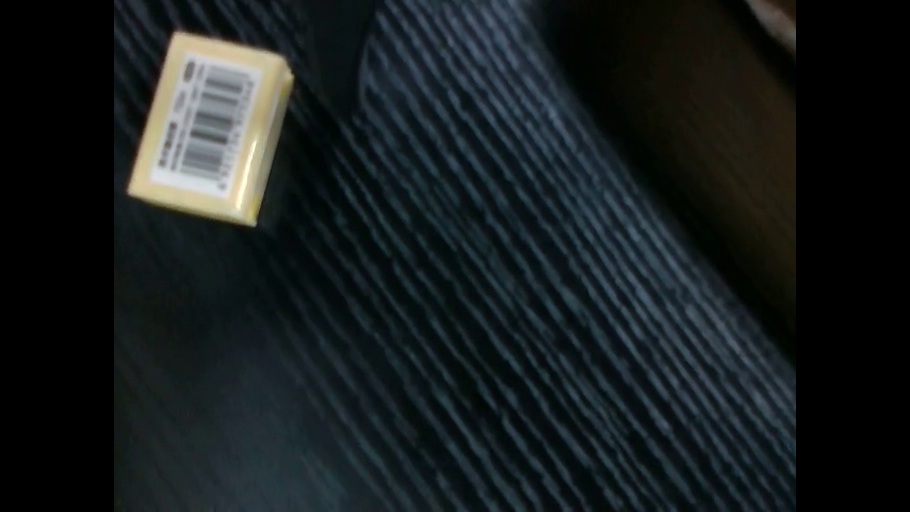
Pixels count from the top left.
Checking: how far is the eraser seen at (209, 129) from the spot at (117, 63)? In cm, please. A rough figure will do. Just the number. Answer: 3
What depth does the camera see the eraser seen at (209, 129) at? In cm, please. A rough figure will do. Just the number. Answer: 13
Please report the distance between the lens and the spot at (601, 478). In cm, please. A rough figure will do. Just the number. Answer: 13
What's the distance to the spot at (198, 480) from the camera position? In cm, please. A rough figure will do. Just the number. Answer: 13
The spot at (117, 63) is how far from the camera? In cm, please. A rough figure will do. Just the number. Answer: 14
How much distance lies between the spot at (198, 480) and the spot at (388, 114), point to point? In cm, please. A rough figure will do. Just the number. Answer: 8
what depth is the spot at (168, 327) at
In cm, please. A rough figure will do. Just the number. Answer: 13
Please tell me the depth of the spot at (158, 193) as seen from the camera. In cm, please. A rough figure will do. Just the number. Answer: 13
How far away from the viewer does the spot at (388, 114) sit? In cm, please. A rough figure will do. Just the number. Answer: 14
